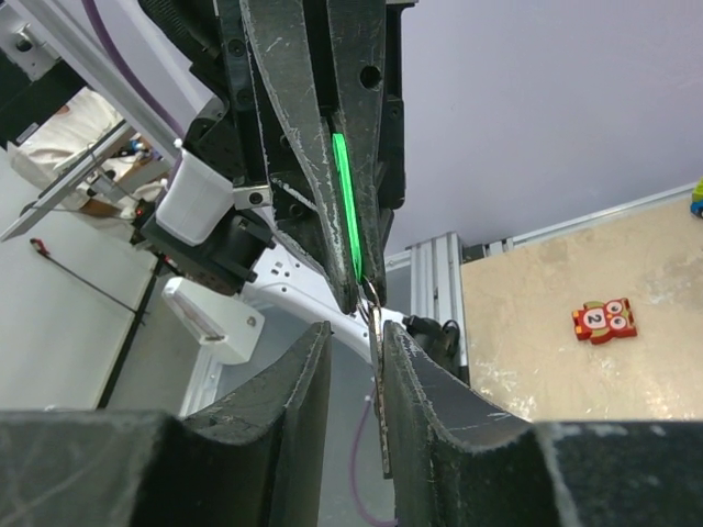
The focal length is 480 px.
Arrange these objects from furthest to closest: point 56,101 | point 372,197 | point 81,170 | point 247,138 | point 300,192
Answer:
point 81,170 → point 56,101 → point 247,138 → point 300,192 → point 372,197

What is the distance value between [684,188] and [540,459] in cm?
83.2

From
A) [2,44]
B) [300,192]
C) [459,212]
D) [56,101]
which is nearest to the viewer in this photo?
[300,192]

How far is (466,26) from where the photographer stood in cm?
59.7

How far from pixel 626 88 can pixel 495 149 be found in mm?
185

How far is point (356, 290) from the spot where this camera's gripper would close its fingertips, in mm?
20

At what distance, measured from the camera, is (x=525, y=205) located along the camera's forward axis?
31.14 inches

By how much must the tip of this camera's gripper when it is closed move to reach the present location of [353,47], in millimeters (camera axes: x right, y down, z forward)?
(0, -104, 20)

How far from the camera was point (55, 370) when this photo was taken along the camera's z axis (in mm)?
2430

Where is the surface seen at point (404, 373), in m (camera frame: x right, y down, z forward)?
(0.011, 0.023, 0.099)

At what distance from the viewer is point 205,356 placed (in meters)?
1.000

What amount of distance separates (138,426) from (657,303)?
2.275ft

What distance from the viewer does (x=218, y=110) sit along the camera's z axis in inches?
12.27

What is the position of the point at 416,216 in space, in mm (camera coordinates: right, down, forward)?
(115, -82, 842)

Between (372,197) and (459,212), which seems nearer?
(372,197)

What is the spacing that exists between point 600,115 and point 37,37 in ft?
3.318

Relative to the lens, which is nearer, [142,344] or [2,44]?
[2,44]

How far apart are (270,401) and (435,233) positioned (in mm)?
802

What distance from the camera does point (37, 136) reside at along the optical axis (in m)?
1.423

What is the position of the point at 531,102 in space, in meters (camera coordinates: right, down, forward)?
(0.250, -0.223, 0.659)

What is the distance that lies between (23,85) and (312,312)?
0.824 m

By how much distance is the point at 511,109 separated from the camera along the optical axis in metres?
0.670

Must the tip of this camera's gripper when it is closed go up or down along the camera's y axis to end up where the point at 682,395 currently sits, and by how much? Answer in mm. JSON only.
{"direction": "down", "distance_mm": 119}

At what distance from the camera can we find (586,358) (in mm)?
601

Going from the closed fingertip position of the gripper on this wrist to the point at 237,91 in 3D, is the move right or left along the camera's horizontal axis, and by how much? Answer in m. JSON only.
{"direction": "left", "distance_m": 0.045}

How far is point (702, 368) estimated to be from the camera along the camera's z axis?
1.718 feet

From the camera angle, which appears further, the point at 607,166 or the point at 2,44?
the point at 2,44
